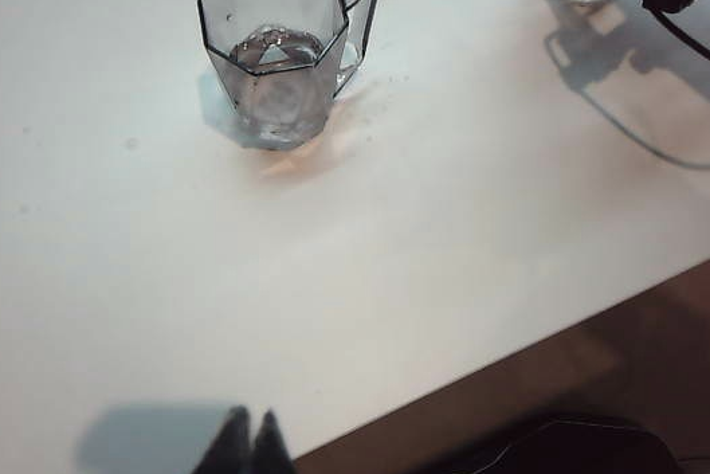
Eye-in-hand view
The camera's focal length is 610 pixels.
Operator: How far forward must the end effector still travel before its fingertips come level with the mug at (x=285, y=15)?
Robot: 31.2 centimetres
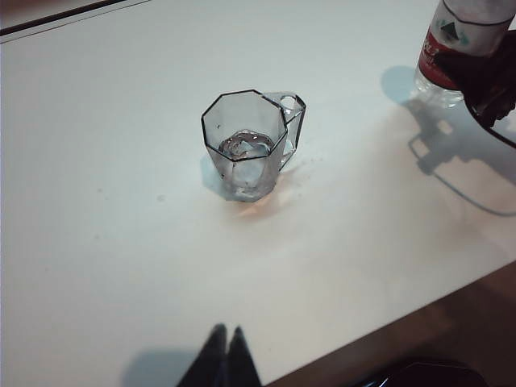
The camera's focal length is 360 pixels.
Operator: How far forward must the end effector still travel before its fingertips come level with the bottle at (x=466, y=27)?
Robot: 31.1 centimetres
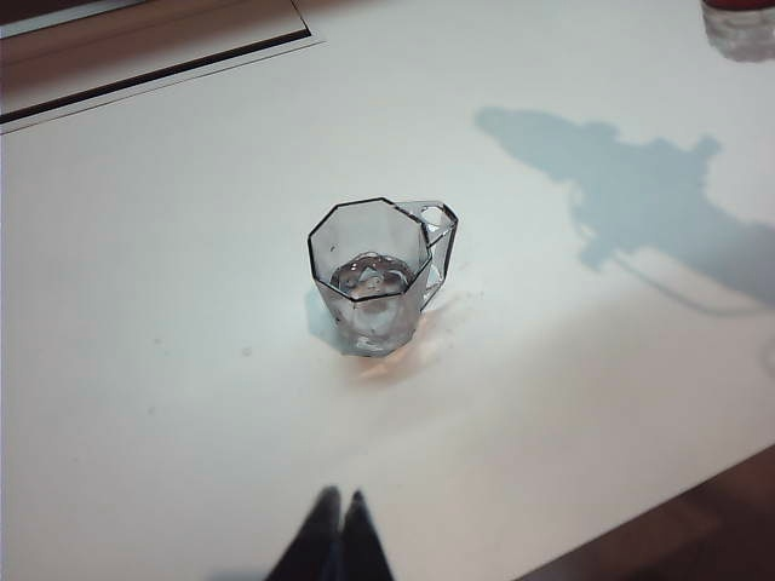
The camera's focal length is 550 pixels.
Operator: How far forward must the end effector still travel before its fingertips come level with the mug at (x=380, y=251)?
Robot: 30.6 centimetres
